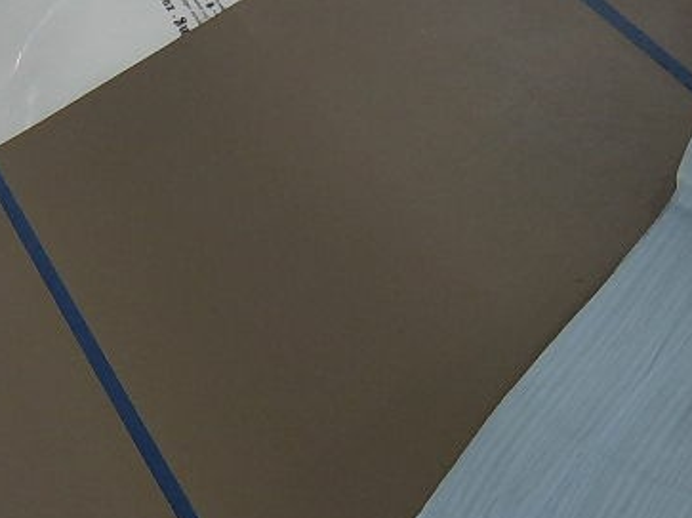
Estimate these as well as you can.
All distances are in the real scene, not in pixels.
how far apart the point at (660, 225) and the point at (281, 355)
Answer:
232 mm
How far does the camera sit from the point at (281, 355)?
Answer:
516 mm
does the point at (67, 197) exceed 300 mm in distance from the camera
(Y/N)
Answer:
Y
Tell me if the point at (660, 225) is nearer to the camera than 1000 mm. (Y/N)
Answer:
Y
